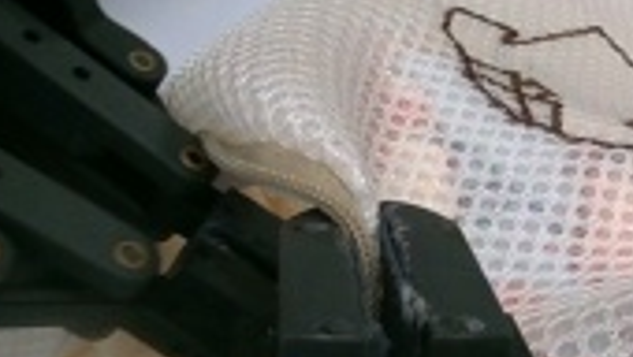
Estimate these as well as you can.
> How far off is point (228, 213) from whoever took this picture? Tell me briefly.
Approximately 5.4 inches.
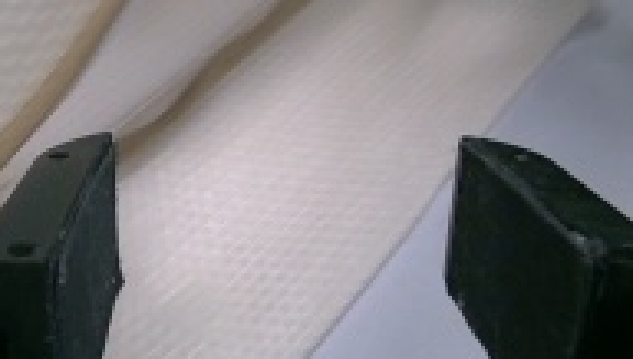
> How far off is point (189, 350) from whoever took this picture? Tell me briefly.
Approximately 6.5 inches.
